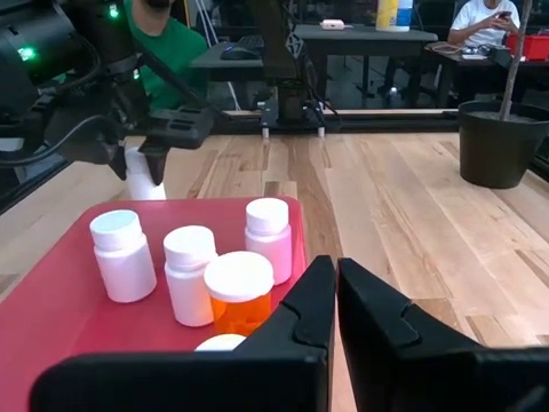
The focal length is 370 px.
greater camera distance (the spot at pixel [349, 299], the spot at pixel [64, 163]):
spot at pixel [64, 163]
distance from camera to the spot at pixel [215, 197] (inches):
20.0
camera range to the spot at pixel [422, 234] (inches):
15.9
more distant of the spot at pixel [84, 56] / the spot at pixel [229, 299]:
spot at pixel [84, 56]
